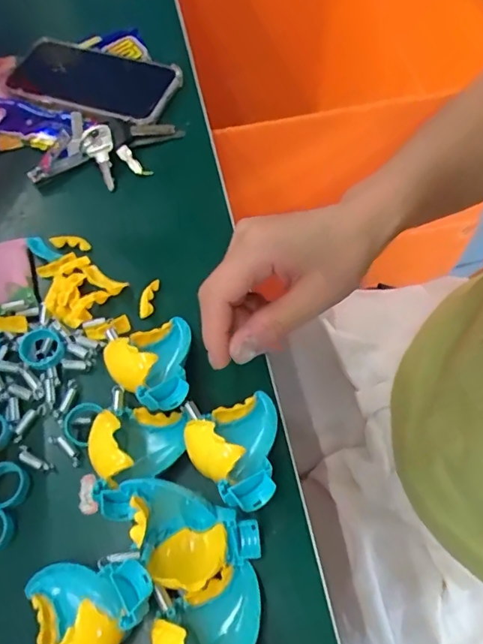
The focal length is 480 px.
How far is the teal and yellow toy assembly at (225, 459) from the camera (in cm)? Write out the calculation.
Edge pixels: (256, 391), (256, 510)
Physical span ≈ 6.8 cm
Span in pixels = 510 − 391 = 119 px
Distance from the camera = focal length × physical span ÷ span in pixels = 480 × 6.8 ÷ 119 = 27.4 cm
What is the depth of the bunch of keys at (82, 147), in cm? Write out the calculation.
Edge pixels: (39, 162), (152, 173)
Physical span ≈ 9.3 cm
Span in pixels = √((152 − 39)² + (173 − 162)²) = 114 px
Distance from the camera = focal length × physical span ÷ span in pixels = 480 × 9.3 ÷ 114 = 39.2 cm
